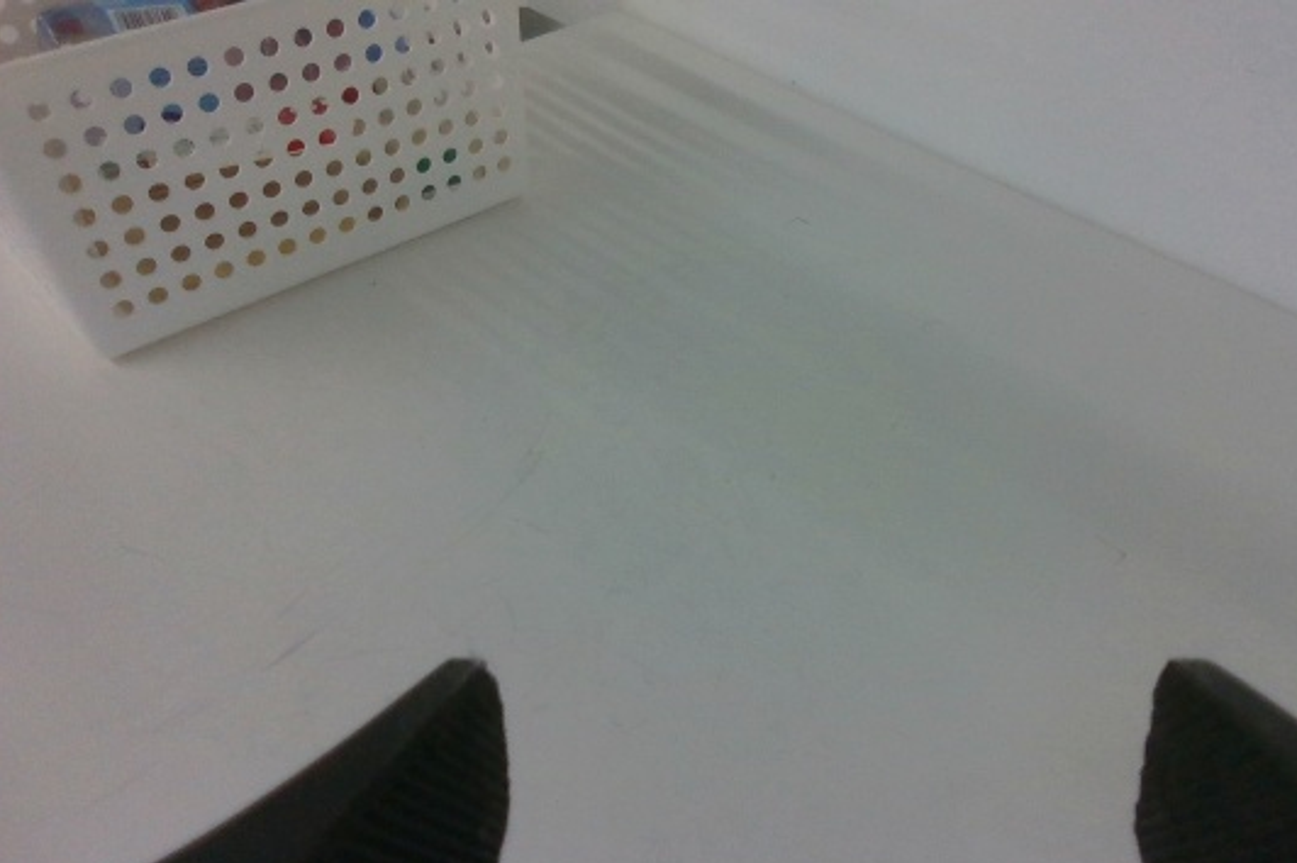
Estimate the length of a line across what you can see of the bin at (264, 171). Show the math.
Physical size ≈ 24.5 cm
Opposite edges: (26, 220), (518, 77)
Size in pixels = √((518 − 26)² + (220 − 77)²) = 512 px
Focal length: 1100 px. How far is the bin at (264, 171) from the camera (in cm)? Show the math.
Distance = focal length × physical size ÷ size in pixels = 1100 × 24.5 ÷ 512 = 52.6 cm
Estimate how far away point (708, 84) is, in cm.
76.7
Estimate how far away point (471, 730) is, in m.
0.106
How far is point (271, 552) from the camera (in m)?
0.448
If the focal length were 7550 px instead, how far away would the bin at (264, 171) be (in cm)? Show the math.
Distance = focal length × physical size ÷ size in pixels = 7550 × 24.5 ÷ 512 = 361.3 cm
